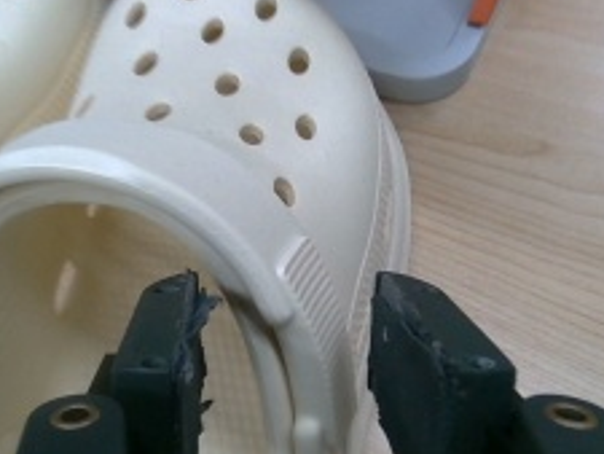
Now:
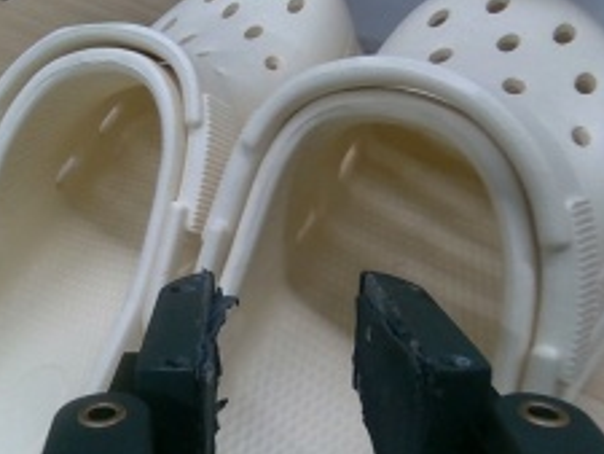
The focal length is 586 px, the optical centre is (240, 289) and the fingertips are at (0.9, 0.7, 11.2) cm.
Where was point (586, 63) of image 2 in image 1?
[295, 36]
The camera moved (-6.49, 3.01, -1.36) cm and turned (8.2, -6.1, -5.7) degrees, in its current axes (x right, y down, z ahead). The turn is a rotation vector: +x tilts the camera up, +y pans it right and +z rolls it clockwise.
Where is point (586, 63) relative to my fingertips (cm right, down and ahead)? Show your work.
Match in image 1: (295, 36)
Lens distortion: small
With the camera's turn undone = (295, 36) rotated by (-8.2, 6.1, 5.7) degrees = (375, 136)
Disparity in x = 375 - 586 = -211 px
Pixels from centre = 375 - 240 = 135 px
Depth = (focal length * move right - pixels from centre * move ahead) / disparity = (586 * (-6.49) - 135 * (-1.36)) / (-211) = (-3803.14 - (-183.6)) / (-211) = -3619.54 / (-211) = 17.2 cm
Right of the camera: about 10.3 cm
Down from the camera: about -6.7 cm
Offset = (right, down, depth) - fingertips = (10.3, -6.7, 17.2) - (0.9, 0.7, 11.2) = (9.4, -7.4, 6.0) cm
Between the fingers? no
